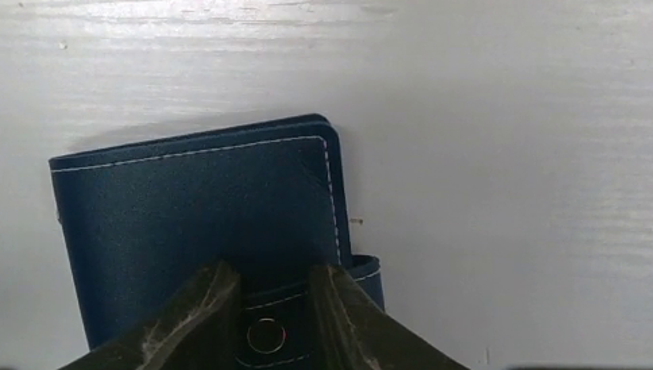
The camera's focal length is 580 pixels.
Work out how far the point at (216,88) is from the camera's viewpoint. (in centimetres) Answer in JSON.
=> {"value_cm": 15.9}
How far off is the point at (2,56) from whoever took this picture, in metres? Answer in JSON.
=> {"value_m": 0.155}
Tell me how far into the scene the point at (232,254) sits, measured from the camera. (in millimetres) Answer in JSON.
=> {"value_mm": 151}
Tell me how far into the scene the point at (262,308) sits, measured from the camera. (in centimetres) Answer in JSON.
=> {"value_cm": 15.2}
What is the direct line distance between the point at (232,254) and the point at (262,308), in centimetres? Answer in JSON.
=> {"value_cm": 1.6}
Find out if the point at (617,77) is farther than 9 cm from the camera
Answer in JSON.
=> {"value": true}
